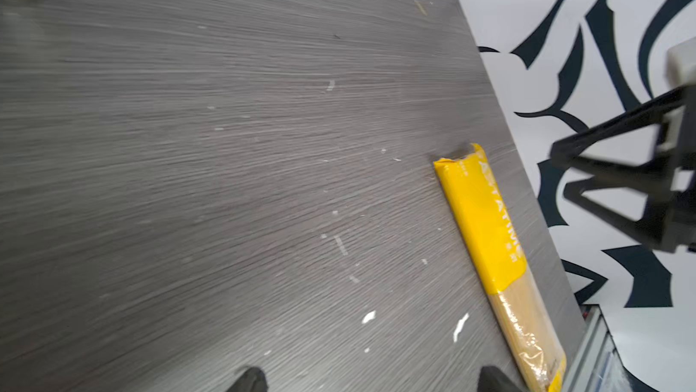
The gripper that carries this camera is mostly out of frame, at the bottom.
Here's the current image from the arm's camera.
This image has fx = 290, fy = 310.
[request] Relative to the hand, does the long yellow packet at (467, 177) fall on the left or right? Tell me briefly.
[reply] From what I can see, right.
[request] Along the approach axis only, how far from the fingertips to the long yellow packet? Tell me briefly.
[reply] About 242 millimeters, forward only.
